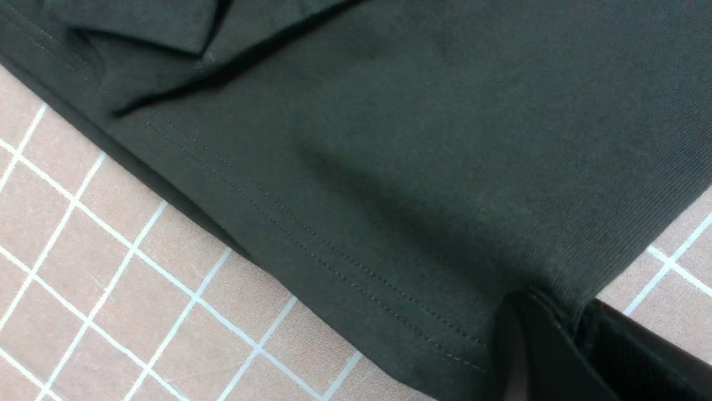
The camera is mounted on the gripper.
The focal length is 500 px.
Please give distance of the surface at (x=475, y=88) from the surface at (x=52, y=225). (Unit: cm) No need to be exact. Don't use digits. twenty-two centimetres
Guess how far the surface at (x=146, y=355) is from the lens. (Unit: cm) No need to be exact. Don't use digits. twenty-six centimetres
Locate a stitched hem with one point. (x=334, y=262)
